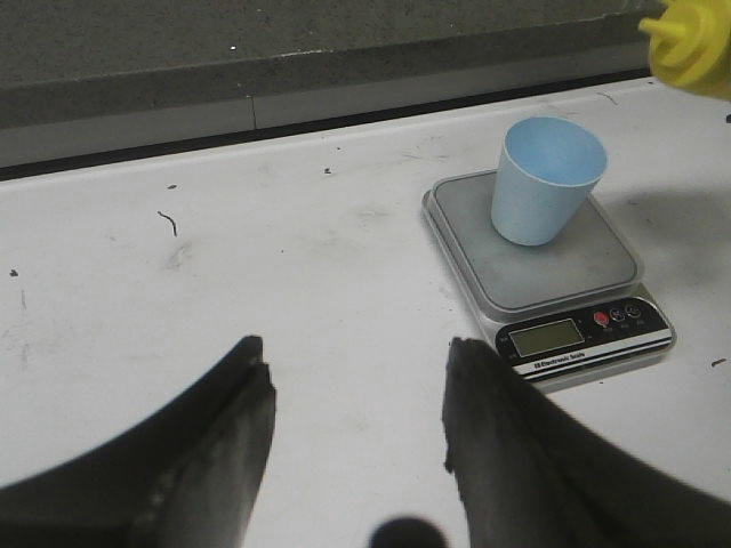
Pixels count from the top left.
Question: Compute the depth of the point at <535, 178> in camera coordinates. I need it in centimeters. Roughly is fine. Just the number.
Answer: 39

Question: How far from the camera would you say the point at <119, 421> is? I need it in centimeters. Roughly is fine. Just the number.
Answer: 38

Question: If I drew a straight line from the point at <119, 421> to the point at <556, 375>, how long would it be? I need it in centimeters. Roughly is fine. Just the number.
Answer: 31

